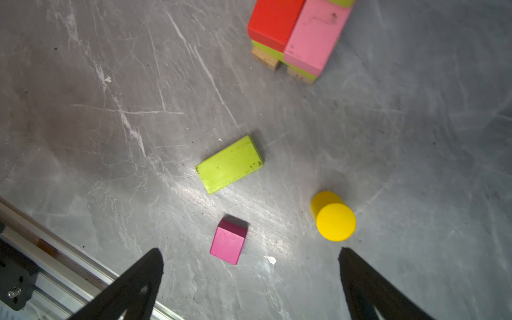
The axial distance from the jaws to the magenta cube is 6.1 centimeters.
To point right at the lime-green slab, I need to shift 1.7 centimeters left and 0.5 centimeters up.
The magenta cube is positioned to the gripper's left.
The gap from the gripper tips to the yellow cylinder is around 8.3 centimeters.
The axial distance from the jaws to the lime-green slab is 8.5 centimeters.
